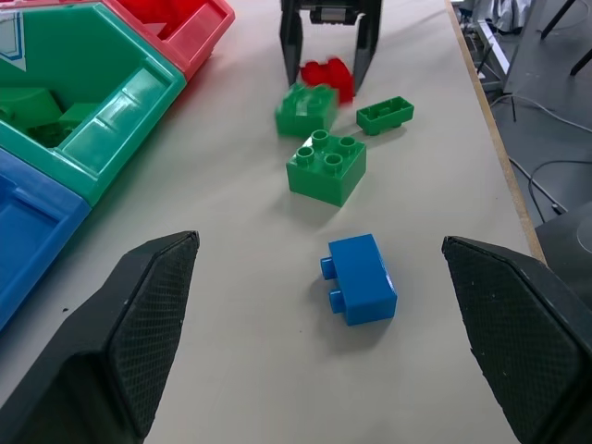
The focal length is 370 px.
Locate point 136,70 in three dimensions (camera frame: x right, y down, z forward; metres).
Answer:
(-0.099, -0.095, 0.226)

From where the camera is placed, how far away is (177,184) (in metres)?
0.218

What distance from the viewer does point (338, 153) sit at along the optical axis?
7.54 inches

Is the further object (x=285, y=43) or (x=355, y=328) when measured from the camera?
(x=285, y=43)

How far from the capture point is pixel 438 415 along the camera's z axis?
0.117 metres

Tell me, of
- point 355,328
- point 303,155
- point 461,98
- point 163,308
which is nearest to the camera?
point 163,308

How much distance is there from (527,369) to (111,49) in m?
0.269

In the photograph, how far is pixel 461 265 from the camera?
3.71 inches

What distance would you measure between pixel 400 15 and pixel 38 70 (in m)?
0.310

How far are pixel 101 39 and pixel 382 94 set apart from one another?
0.619ft

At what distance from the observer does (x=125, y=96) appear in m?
0.211

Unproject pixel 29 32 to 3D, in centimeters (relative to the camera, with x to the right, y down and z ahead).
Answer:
(-17.4, -12.4, 23.6)

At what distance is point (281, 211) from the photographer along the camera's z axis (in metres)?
0.194

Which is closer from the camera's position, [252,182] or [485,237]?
[485,237]

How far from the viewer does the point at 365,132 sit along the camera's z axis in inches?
8.93

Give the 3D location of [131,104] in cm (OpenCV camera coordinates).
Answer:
(-9.5, -6.9, 21.2)

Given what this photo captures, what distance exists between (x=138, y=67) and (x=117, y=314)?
21.3 cm

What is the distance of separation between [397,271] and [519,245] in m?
0.056

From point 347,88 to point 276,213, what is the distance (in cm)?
11.3

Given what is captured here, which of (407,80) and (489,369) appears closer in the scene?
(489,369)

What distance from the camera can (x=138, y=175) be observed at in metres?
0.229

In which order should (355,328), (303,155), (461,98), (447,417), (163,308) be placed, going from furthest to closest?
(461,98)
(303,155)
(355,328)
(447,417)
(163,308)

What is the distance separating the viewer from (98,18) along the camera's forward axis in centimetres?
22.1
